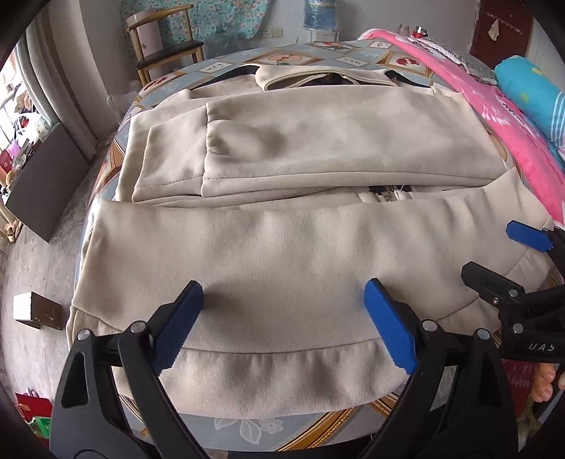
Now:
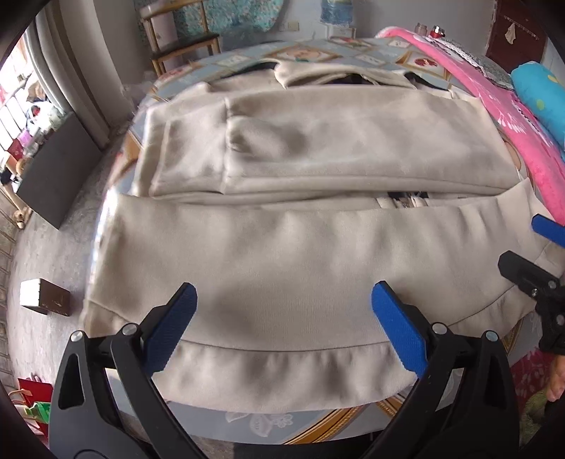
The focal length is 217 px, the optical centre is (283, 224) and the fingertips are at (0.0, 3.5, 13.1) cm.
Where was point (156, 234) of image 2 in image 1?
[137, 238]
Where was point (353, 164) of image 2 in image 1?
[332, 161]
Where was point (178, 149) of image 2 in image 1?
[159, 154]
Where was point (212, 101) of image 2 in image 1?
[193, 107]
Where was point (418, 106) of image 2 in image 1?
[399, 103]
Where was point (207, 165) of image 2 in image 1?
[187, 168]
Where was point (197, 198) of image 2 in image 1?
[176, 202]
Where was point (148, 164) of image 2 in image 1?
[130, 170]
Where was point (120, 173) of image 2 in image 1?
[104, 181]
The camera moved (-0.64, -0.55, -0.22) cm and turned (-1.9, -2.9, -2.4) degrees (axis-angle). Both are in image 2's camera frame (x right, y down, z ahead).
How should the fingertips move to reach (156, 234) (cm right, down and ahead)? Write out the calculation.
In image 1: (137, 238)
Lens distortion: too large to triangulate
Estimated depth ~ 13.2 cm
Right of the camera ~ -8.8 cm
Down from the camera ~ 0.6 cm
From the fingertips = (right, down, depth) - fingertips = (-8.8, 0.6, 13.2) - (0.0, 3.5, 13.1) = (-8.8, -2.9, 0.1) cm
Would the fingertips close on that exact spot? no
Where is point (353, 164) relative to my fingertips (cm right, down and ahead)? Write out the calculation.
In image 1: (332, 161)
Lens distortion: small
Corrected for the turn = (332, 161) rotated by (1.9, 2.9, 2.4) degrees = (347, 155)
Disparity in y = 155 - 164 = -9 px, too small to triangulate
Estimated depth ~ 15.1 cm
Right of the camera ~ 5.1 cm
Down from the camera ~ -4.5 cm
From the fingertips = (right, down, depth) - fingertips = (5.1, -4.5, 15.1) - (0.0, 3.5, 13.1) = (5.1, -8.0, 2.0) cm
Would the fingertips close on that exact spot? no
